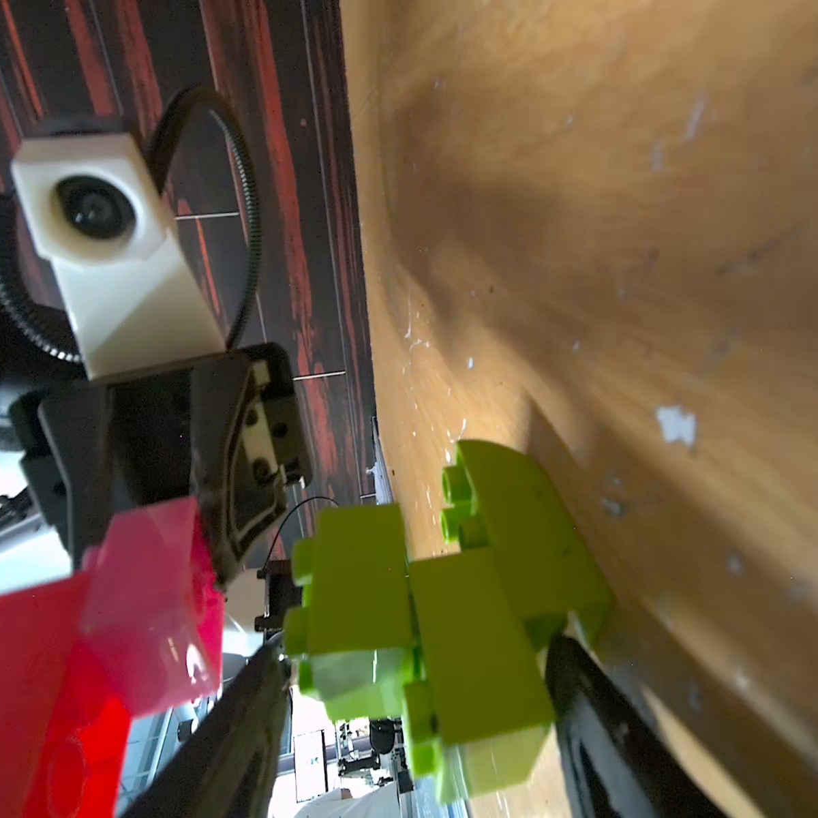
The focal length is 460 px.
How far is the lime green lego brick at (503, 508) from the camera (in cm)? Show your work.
Actual size: about 4.4 cm
Opposite edges: (466, 440), (564, 620)
Apparent size = sqrt((564 - 466)^2 + (620 - 440)^2) = 205 px
Distance = focal length * actual size / apparent size = 460 * 4.4 / 205 = 9.9 cm
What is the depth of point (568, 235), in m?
0.084
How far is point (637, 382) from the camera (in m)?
0.071
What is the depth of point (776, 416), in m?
0.049
